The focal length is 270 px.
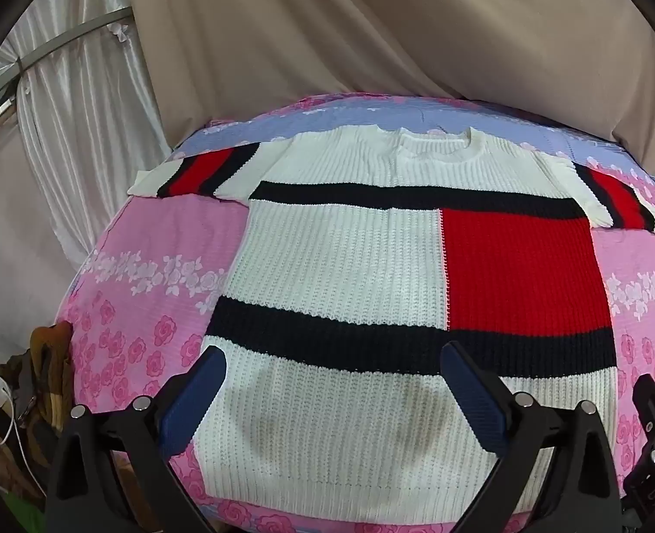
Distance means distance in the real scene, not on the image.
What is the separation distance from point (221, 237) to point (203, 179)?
0.548 ft

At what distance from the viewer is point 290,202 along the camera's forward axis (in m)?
0.34

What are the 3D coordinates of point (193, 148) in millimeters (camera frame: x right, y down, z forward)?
(-330, -291, 553)

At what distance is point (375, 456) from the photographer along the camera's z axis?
0.17m

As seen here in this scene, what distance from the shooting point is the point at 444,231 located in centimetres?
27.6

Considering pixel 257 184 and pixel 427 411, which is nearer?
pixel 427 411

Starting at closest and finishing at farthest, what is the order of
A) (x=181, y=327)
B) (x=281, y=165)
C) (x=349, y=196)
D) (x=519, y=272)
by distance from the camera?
(x=519, y=272), (x=181, y=327), (x=349, y=196), (x=281, y=165)

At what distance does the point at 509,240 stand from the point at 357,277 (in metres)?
0.18

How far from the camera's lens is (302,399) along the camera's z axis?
0.658ft

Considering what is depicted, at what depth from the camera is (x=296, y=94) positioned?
0.61 metres

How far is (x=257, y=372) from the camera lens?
0.22 m

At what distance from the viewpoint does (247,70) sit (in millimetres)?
524

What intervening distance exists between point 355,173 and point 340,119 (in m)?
0.22

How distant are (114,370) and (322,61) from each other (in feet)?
2.47

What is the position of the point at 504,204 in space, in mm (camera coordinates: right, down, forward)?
(231, -81, 287)

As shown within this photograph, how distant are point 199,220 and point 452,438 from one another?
1.366 feet

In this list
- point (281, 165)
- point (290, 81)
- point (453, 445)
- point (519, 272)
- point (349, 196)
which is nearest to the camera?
point (453, 445)

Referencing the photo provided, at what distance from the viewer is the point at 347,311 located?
0.24m

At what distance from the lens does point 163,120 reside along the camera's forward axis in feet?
1.70

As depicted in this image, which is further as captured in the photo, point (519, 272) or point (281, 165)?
point (281, 165)

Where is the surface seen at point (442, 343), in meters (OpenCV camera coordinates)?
(0.099, 0.066, 0.209)

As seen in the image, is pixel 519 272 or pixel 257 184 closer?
pixel 519 272

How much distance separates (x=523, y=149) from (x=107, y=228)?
0.85 metres
